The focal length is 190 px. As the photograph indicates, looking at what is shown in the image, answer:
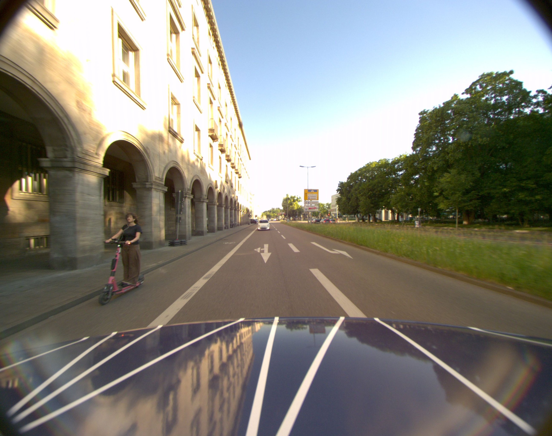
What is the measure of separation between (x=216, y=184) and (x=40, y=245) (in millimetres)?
13580

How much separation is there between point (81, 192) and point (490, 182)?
3561cm

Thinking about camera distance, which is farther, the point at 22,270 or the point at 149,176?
the point at 149,176

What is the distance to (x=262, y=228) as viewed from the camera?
84.0 feet

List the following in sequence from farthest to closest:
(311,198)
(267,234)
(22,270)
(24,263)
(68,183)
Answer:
1. (311,198)
2. (267,234)
3. (24,263)
4. (22,270)
5. (68,183)

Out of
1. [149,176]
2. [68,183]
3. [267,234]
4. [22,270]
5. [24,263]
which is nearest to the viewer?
[68,183]

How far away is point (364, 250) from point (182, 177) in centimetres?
1123

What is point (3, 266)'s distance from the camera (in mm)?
6169

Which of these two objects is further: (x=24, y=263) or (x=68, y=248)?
(x=24, y=263)

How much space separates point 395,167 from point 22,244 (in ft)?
171

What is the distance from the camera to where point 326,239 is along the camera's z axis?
13921 millimetres

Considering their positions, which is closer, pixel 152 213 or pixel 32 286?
pixel 32 286

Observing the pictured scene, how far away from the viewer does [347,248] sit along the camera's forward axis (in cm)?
1009

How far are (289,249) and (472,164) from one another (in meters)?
28.5

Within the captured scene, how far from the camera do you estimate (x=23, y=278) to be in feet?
16.8

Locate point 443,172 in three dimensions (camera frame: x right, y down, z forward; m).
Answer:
(21.62, -6.15, 25.15)

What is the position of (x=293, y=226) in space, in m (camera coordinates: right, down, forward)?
(2.71, 1.11, 32.10)

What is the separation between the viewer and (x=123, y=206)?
1191 cm

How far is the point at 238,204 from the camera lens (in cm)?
3766

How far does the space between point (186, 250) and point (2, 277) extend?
555 centimetres

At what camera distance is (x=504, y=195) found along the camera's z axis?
70.8 ft

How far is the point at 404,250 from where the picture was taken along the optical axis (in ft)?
22.4

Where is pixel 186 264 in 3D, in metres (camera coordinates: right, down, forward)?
(-3.51, 1.71, 7.53)
